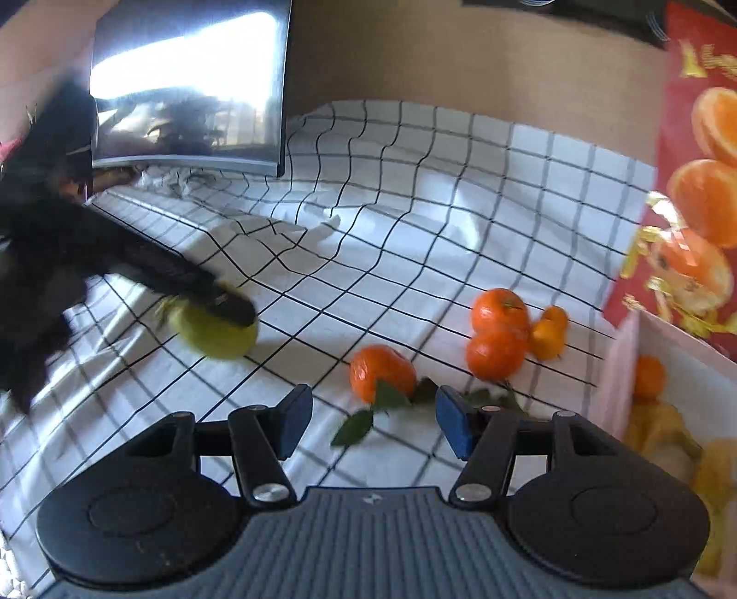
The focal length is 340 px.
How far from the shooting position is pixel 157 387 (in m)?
0.226

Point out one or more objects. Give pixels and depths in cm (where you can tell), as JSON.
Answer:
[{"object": "leafy tangerine", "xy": [383, 373], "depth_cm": 20.2}, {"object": "dark monitor", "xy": [189, 88], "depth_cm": 35.5}, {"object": "pink box", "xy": [668, 369]}]

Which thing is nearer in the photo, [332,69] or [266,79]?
[266,79]

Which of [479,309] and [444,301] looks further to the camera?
[444,301]

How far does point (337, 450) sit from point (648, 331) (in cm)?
24.6

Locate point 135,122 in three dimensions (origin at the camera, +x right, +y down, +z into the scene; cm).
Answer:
(-45.2, -35.5, 46.4)

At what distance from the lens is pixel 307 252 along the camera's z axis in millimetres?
380

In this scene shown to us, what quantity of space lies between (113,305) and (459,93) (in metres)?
0.444

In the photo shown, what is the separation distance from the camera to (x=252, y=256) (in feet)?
1.145

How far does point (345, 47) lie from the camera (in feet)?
1.164

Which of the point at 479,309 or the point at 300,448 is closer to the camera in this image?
the point at 300,448

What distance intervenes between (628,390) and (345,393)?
183mm

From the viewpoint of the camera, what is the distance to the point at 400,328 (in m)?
0.290

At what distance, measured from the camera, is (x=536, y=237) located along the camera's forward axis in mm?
319

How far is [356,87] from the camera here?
1.257ft

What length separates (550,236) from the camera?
1.042 ft

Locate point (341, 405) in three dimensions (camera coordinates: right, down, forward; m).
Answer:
(-0.021, 0.065, 0.226)

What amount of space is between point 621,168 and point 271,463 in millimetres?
390
